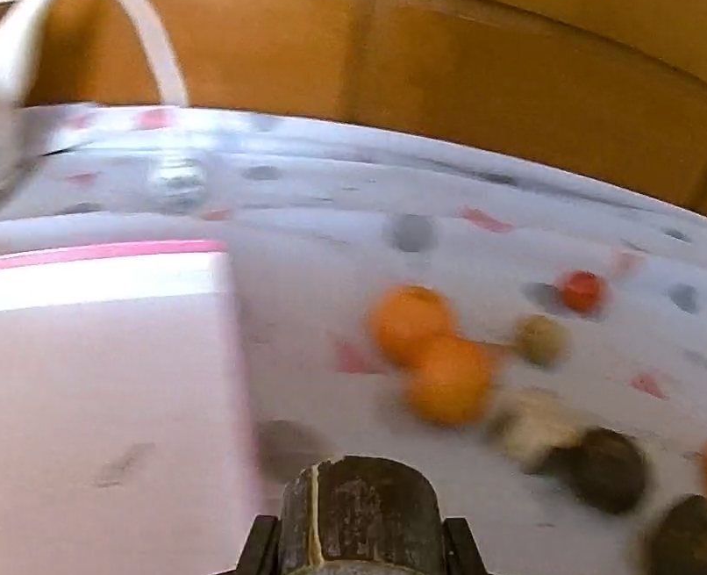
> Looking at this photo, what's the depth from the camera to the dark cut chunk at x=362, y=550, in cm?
8.8 cm
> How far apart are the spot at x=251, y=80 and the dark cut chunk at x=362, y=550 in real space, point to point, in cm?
43.2 cm
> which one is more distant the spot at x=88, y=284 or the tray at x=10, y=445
the spot at x=88, y=284
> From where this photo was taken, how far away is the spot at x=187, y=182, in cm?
35.2 cm
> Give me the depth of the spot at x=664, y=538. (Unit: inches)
6.7 in
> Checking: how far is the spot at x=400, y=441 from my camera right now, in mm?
217 mm
